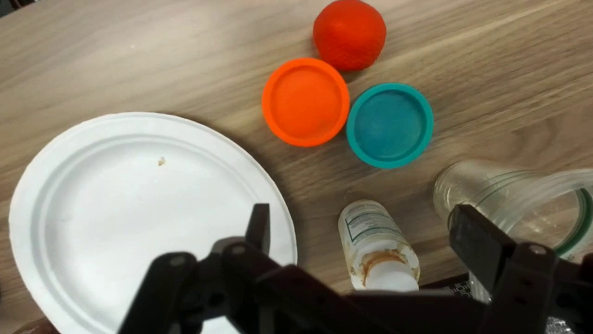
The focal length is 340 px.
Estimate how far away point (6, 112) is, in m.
0.26
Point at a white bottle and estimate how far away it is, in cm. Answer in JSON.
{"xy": [381, 259], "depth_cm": 19.3}
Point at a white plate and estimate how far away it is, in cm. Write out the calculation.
Position in the image: (141, 187)
Endpoints: (15, 259), (259, 165)
Span in pixels = √((259 - 15)² + (259 - 165)²) = 261 px
Physical span ≈ 20.4 cm
Depth = focal length × physical span / span in pixels = 340 × 20.4 / 261 = 26.6 cm
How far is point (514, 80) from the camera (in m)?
0.24
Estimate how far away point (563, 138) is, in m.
0.25
